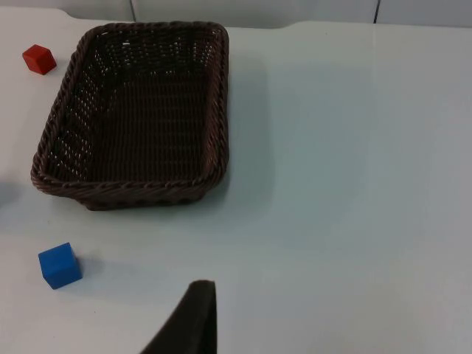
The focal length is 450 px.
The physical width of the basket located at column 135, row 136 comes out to 7.4 inches.
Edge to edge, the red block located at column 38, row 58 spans 1.5 inches.
